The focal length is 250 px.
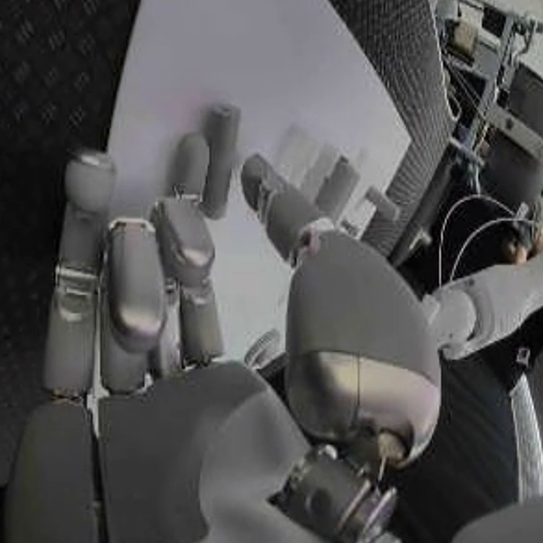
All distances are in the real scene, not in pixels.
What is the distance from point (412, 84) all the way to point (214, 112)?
27.7 cm

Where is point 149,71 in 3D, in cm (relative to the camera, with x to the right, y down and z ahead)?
(-4.6, -6.3, 7.5)

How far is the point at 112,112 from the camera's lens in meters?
0.079

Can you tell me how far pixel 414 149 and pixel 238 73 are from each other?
0.392 metres

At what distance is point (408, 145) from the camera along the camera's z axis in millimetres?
337

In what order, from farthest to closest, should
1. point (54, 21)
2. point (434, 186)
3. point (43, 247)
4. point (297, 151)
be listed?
point (434, 186), point (297, 151), point (43, 247), point (54, 21)

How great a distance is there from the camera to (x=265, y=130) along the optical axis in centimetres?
13.7

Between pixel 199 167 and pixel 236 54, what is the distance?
48 mm

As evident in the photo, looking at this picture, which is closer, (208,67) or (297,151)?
(208,67)

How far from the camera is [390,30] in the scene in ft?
0.535

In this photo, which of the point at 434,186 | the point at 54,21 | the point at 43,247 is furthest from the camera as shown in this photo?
the point at 434,186

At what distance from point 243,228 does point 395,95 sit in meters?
0.209

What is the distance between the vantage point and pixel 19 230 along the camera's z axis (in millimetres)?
74

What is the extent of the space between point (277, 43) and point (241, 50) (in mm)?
23

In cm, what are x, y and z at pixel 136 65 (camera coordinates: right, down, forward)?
(-5.0, -6.2, 7.0)

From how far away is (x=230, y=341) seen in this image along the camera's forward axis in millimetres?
282

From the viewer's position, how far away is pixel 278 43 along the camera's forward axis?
0.107 m

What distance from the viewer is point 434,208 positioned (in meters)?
1.300

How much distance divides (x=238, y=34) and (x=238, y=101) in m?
0.028

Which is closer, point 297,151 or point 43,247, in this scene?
point 43,247

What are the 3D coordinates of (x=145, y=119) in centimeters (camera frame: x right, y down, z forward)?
(-5.2, -5.1, 8.6)

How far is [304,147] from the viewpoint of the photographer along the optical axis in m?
0.158

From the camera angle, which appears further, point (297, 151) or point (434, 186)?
point (434, 186)
